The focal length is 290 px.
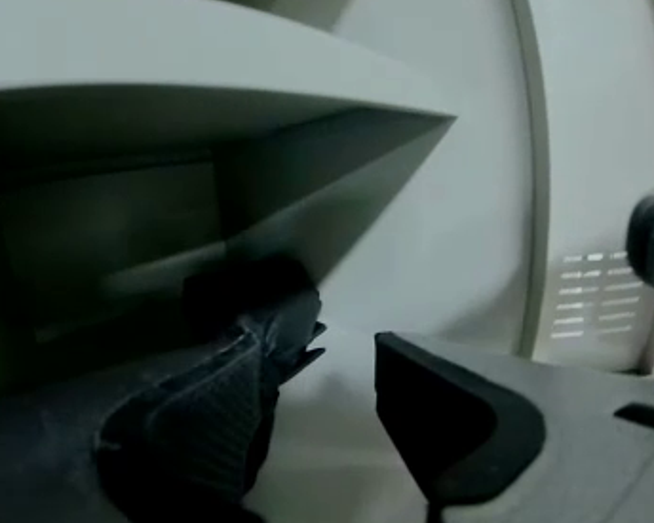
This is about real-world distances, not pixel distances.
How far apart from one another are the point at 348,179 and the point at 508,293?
155mm

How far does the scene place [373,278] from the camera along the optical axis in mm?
263

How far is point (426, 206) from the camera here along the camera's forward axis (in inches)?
8.04

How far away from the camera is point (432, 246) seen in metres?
0.212

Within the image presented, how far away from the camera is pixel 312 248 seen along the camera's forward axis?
0.306 meters

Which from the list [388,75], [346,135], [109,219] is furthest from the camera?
[109,219]

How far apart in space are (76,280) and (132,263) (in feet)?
0.247

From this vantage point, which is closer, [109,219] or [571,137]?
[571,137]

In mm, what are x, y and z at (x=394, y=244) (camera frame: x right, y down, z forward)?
(56, -13, 236)

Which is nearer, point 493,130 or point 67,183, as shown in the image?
point 493,130

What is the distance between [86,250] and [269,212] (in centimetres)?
24.0

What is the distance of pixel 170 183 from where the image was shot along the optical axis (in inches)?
14.10

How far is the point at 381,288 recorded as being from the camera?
26.0 cm

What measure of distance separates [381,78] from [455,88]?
0.332 feet

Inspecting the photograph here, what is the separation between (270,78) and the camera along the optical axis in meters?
0.059

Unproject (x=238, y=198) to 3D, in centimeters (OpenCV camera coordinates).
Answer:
(-12.2, -8.4, 37.5)

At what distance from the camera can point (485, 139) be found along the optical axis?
0.159m

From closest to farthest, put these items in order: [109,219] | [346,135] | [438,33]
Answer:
[438,33]
[346,135]
[109,219]

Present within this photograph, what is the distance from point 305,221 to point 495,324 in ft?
0.653

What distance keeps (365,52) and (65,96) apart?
0.090 meters

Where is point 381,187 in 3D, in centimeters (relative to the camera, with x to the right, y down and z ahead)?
(4.5, -5.9, 22.5)

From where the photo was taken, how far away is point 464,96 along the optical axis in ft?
0.510

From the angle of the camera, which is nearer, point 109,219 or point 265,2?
point 265,2
